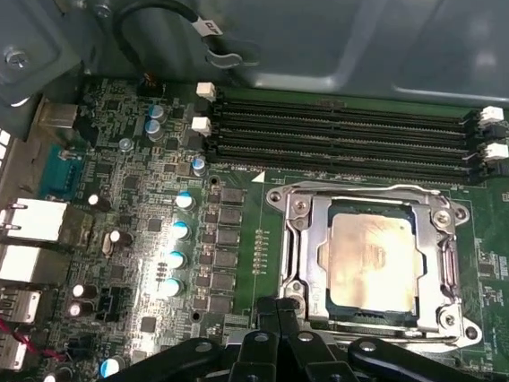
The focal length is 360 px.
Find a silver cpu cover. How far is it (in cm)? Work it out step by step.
Location: (368, 262)
Endpoints: (281, 264), (457, 269)
Size in pixels = √((457 - 281)² + (269 - 264)²) = 176 px
Real size ≈ 8.2 cm
Depth = focal length · real size / size in pixels = 360 · 8.2 / 176 = 16.8 cm
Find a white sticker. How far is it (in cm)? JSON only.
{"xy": [205, 29], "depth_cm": 16.4}
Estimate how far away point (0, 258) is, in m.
0.144
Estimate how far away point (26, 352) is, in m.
0.146
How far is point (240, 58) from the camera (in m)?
0.181
